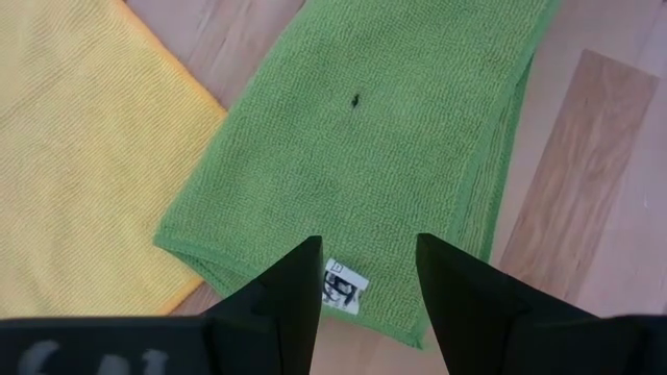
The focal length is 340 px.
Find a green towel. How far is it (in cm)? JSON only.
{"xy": [357, 155], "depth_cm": 18.8}
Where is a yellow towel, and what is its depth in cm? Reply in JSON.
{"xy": [109, 116], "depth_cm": 19.3}
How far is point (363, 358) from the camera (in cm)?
18.0
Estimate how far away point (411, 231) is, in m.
0.19
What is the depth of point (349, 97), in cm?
18.6
